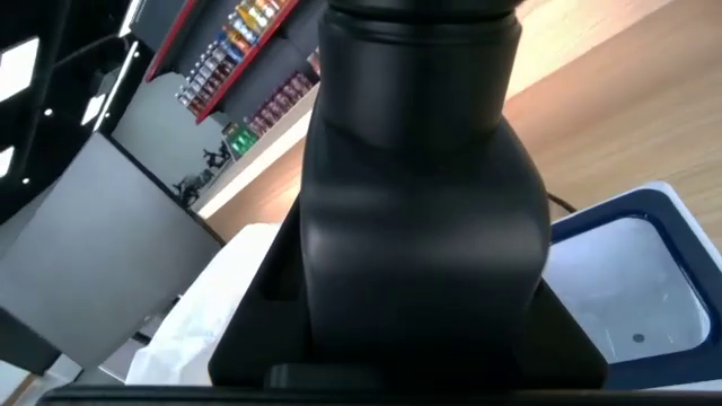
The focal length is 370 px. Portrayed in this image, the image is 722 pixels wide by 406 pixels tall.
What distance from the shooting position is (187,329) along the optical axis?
32.8 centimetres

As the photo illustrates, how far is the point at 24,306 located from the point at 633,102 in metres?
0.954

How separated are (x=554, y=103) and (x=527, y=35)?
0.302ft

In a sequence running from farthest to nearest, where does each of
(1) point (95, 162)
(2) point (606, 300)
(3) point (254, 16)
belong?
(3) point (254, 16) > (1) point (95, 162) > (2) point (606, 300)

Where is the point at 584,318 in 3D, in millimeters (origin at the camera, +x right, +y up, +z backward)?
(110, -56, -181)

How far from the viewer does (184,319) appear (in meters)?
0.334

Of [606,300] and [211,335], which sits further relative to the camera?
[211,335]

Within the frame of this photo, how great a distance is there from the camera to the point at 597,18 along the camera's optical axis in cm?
39.3

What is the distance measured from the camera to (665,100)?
0.978 ft

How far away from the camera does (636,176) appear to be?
277 mm

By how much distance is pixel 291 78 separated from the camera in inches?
90.23

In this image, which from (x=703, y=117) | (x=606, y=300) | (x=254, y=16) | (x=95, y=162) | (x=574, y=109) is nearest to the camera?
(x=606, y=300)

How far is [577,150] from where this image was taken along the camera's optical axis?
336mm

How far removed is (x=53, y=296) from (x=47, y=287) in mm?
20

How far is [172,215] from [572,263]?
592 millimetres

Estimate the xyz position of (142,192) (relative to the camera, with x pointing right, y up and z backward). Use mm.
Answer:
(-353, 18, -597)

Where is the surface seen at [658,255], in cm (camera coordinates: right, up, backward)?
(14.0, -2.4, -17.4)

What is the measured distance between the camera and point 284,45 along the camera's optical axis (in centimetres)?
219.3

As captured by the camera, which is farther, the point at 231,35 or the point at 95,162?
the point at 231,35

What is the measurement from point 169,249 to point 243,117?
6.860 ft

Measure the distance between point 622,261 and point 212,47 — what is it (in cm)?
247.7

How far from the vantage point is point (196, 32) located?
2223 millimetres

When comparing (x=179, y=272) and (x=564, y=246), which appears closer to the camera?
(x=564, y=246)
